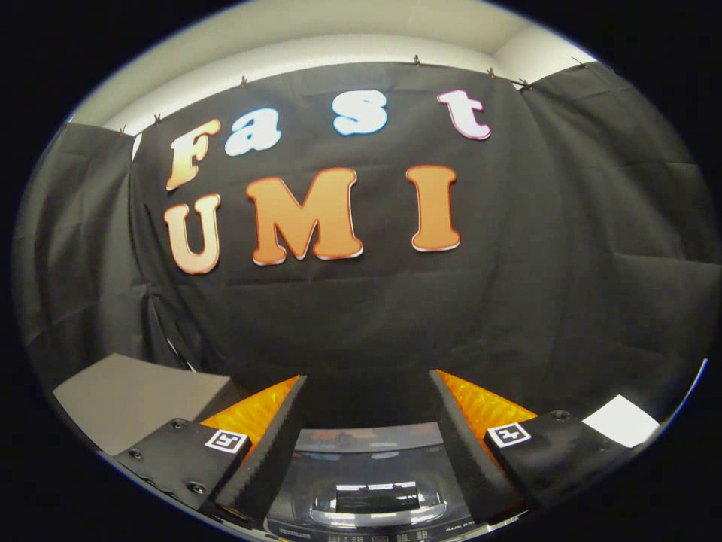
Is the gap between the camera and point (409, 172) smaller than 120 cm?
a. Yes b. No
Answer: a
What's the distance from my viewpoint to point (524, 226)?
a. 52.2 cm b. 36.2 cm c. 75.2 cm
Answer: c
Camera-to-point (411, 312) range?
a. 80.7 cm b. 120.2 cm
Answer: a
